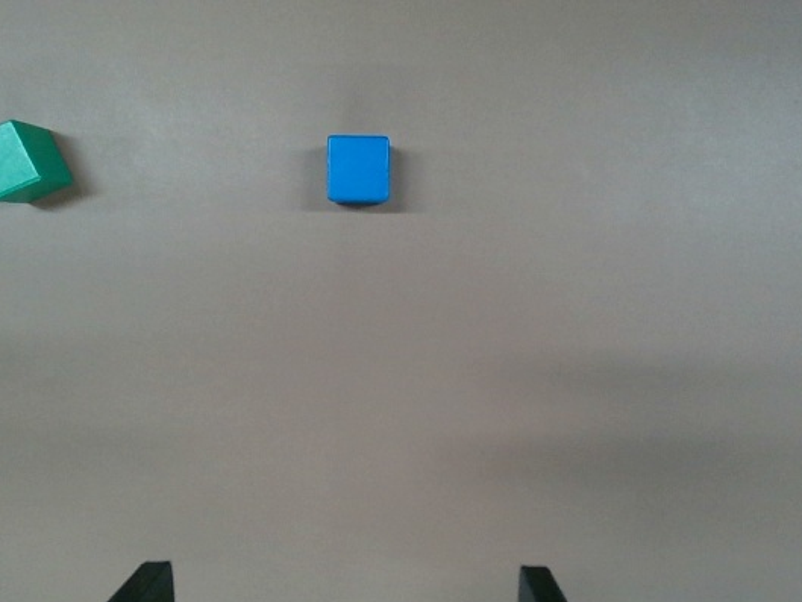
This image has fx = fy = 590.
Someone behind the camera has a finger on the blue block near x=360, y=159. Should I tell them to slide it left or right to reach the green cube near x=15, y=159?
Left.
Reading the objects left to right like words in a sentence, does the blue block near x=360, y=159 come before or after the green cube near x=15, y=159?
After.
